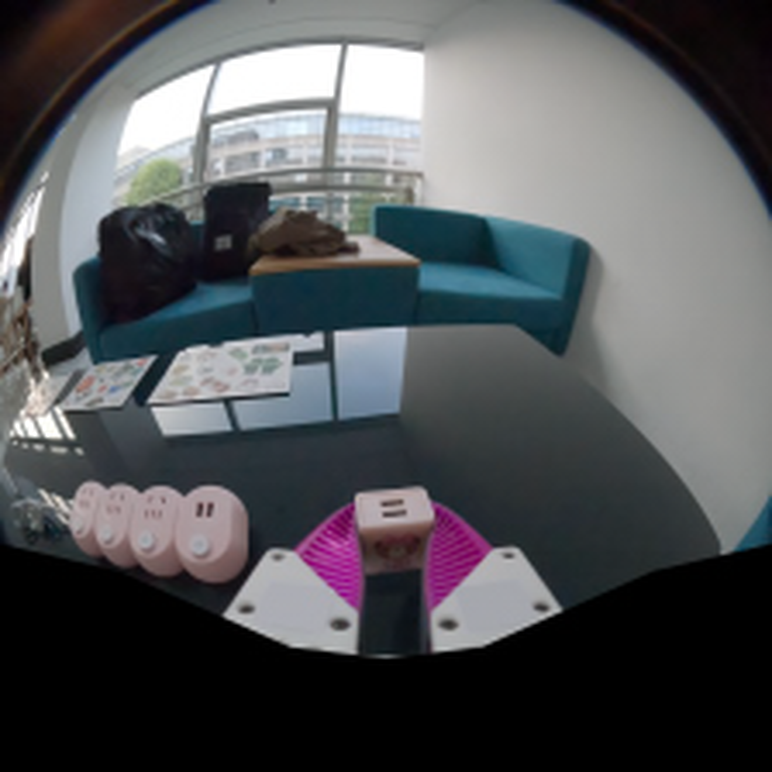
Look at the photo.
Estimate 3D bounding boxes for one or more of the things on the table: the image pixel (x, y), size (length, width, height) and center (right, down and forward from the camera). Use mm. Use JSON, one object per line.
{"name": "pink power socket", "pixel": [211, 535], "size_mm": [68, 54, 36], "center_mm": [-119, 107, 166]}

